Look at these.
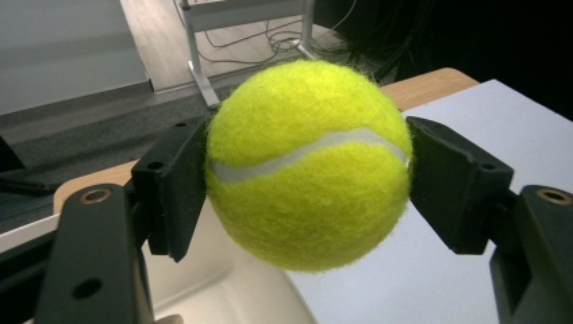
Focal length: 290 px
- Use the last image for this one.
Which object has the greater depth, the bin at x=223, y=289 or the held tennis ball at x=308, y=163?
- Looks like the bin.
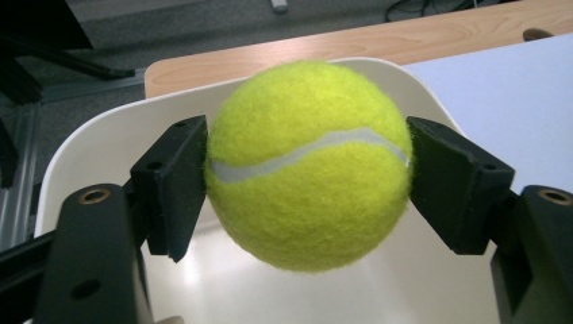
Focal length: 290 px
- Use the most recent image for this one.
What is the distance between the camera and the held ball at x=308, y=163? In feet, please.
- Around 0.2 feet.
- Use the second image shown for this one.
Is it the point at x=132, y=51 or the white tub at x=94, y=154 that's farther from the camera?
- It's the point at x=132, y=51.
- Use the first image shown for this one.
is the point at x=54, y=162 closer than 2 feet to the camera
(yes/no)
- No.
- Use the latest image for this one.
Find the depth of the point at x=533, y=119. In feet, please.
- Roughly 1.1 feet from the viewpoint.
